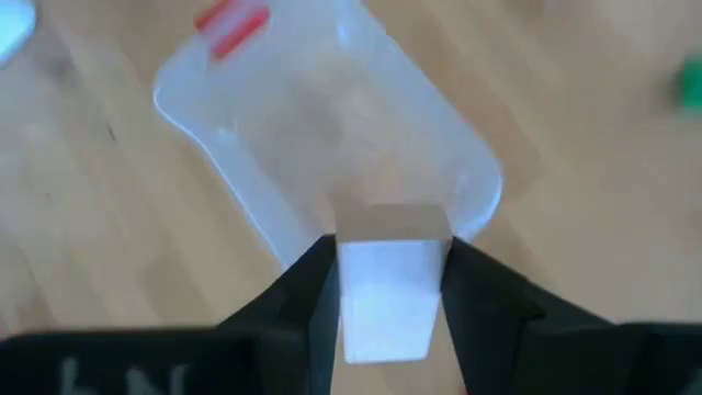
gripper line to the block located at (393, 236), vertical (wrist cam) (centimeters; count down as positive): -1.3
